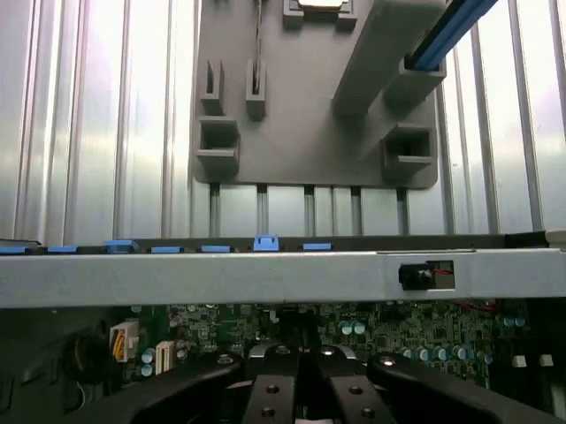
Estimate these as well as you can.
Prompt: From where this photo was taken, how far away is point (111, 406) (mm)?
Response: 79 mm

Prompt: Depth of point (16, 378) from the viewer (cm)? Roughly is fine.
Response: 16 cm

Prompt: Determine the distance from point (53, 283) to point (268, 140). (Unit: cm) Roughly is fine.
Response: 21 cm

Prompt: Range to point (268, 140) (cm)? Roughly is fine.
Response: 30 cm

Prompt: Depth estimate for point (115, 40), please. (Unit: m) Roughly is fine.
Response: 0.31 m

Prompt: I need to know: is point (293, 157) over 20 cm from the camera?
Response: yes

